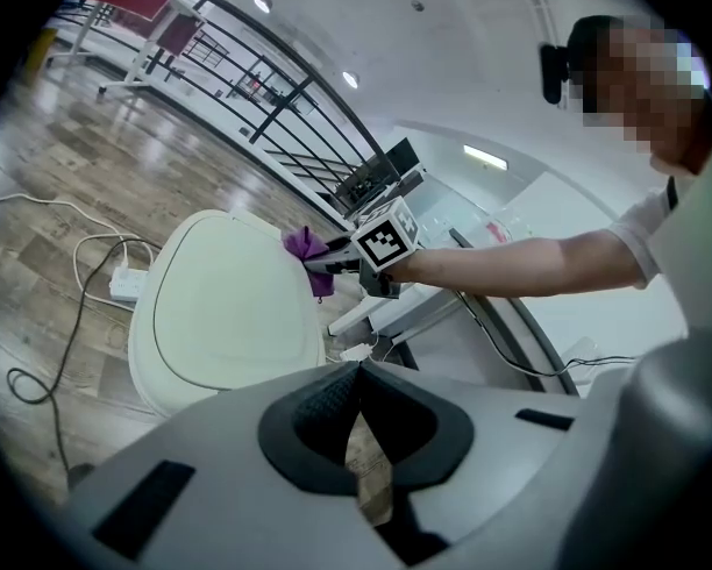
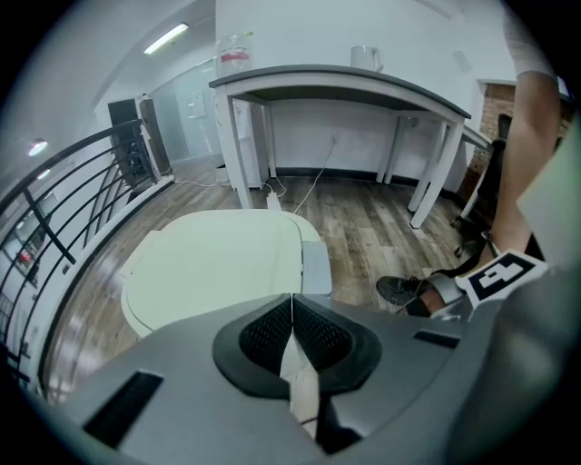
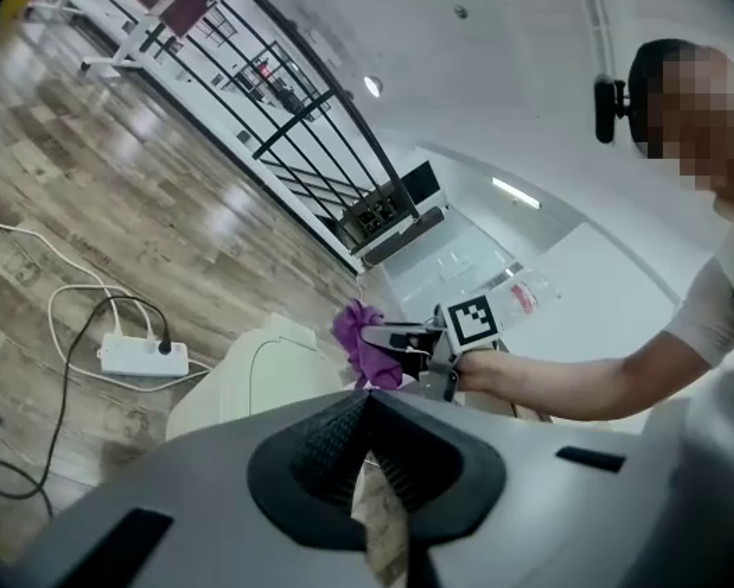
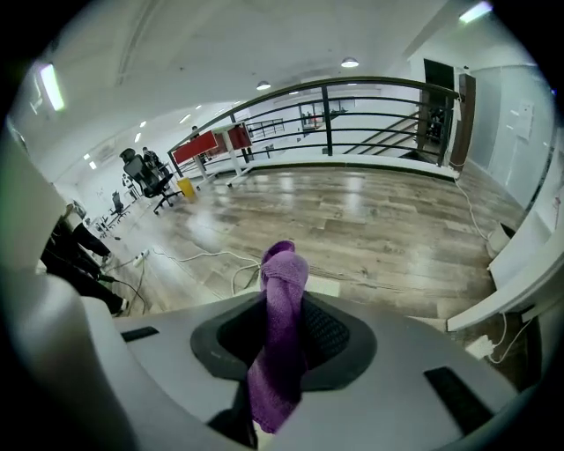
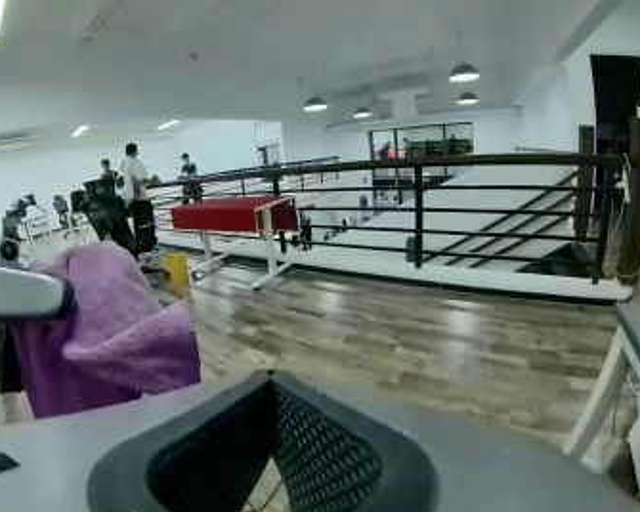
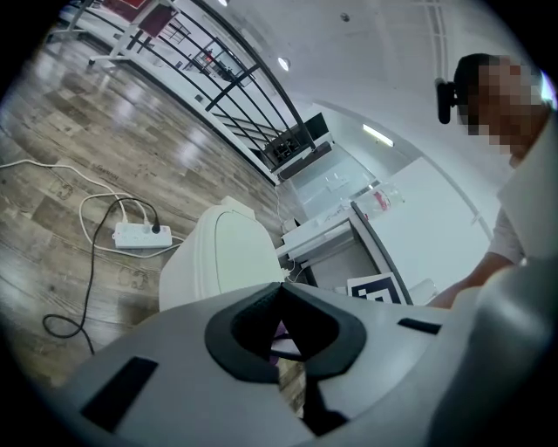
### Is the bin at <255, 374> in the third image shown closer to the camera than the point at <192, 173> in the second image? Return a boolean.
True

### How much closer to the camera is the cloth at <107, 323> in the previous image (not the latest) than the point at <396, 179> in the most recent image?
106.2 centimeters

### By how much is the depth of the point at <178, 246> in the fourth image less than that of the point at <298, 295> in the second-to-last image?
136.1 centimeters

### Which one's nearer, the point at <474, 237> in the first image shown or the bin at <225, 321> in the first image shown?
The bin at <225, 321> in the first image shown

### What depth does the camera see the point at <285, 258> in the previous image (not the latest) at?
294.1 centimeters

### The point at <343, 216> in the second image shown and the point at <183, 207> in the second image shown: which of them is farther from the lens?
The point at <183, 207> in the second image shown

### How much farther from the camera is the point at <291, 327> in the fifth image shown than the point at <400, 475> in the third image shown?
183.8 centimeters

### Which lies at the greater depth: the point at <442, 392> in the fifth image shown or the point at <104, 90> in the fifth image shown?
The point at <104, 90> in the fifth image shown

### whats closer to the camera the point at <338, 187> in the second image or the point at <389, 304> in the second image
The point at <389, 304> in the second image

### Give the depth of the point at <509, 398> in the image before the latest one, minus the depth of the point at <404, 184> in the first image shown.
-83.8 centimeters

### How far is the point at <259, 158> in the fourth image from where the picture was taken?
213.2 centimeters

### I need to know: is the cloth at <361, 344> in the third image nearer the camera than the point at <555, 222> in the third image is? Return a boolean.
True

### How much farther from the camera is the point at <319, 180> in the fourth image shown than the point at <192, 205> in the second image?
25.4 centimeters

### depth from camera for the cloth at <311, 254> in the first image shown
29.8 centimeters

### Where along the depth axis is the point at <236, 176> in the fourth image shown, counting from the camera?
180.7 centimeters

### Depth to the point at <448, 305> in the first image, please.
118.7 centimeters

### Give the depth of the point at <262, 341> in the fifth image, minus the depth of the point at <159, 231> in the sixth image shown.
137.8 centimeters

